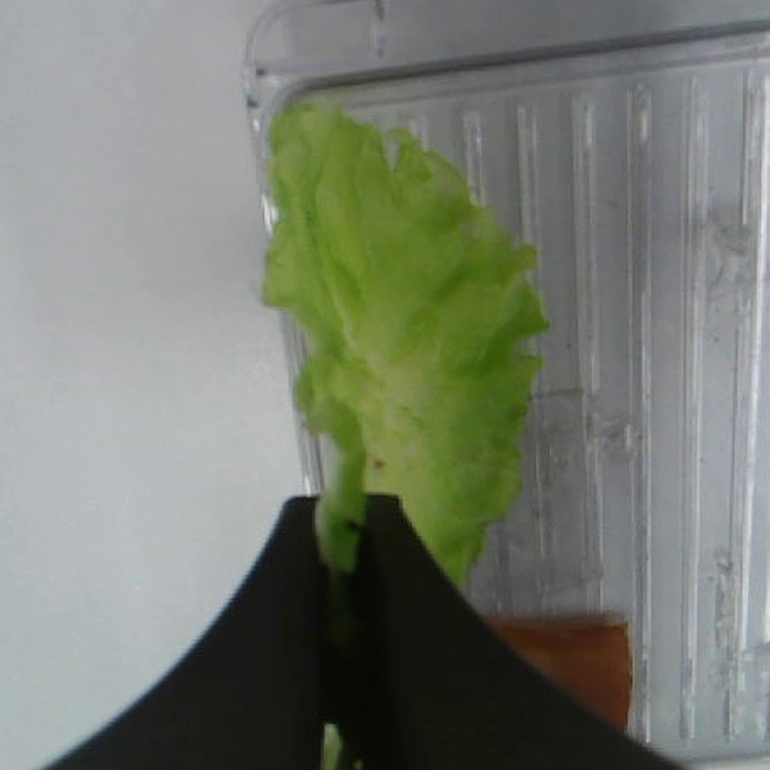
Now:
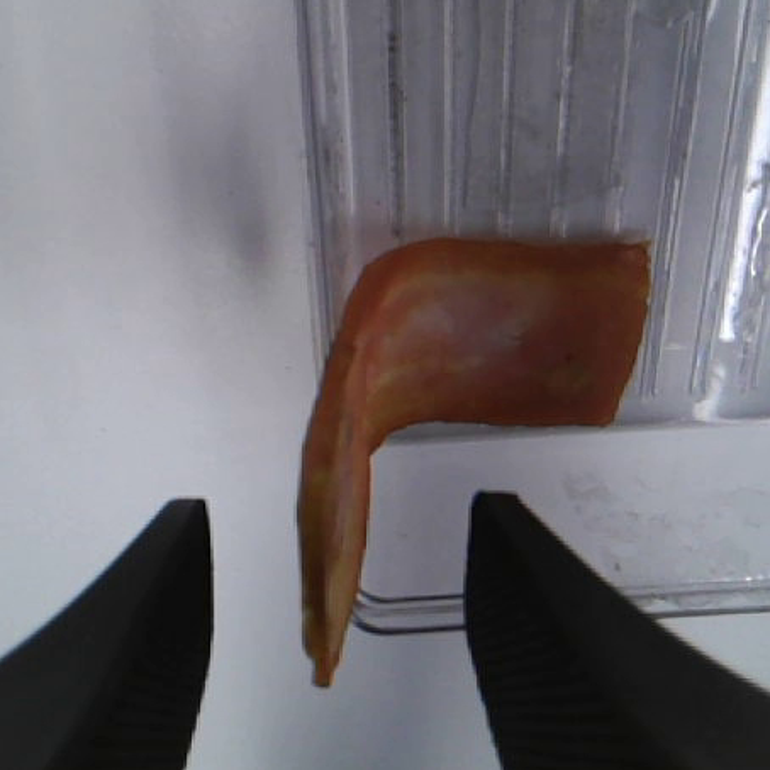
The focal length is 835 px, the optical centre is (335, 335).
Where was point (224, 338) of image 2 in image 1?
hidden
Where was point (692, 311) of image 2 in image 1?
[673, 674]
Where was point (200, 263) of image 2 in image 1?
hidden
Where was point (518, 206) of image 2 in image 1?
[512, 595]
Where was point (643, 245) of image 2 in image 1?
[622, 626]
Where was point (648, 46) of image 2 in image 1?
[606, 478]
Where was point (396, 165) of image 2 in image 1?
hidden
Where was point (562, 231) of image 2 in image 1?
[552, 614]
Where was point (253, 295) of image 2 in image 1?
hidden
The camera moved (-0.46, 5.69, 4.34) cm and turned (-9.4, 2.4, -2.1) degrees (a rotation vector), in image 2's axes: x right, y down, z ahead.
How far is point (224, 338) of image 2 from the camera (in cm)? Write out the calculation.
Same point in image 1: hidden, so can't triangulate
Depth ≈ 18.6 cm
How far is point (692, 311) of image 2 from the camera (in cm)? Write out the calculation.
Same point in image 1: (673, 674)
Lens distortion: small
With the camera's turn undone = (673, 674) rotated by (9.4, -2.4, 2.1) degrees = (608, 530)
Parallax in y = 530 − 311 = 219 px
Pixels from centre = 530 − 335 = 195 px
Depth = (focal length × move down − pixels from centre × move ahead) ÷ parallax = (835 × 5.69 − 195 × 4.34) ÷ 219 = (4751.15 − 846.3) ÷ 219 = 3904.85 ÷ 219 = 17.8 cm
